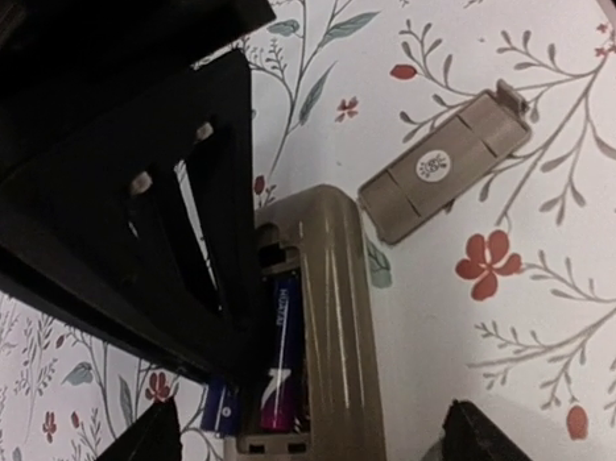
The nearer to the camera, of pixel 145,90 and pixel 49,411, is pixel 145,90.
The nearer to the camera, of pixel 475,135 and pixel 79,214, is pixel 79,214.
The nearer to the camera, of pixel 243,141 and pixel 379,34, is pixel 243,141.
Pixel 356,11 lies at roughly 18.4 cm from the camera.
Straight-line distance, pixel 475,135 to pixel 379,34: 6.9 cm.
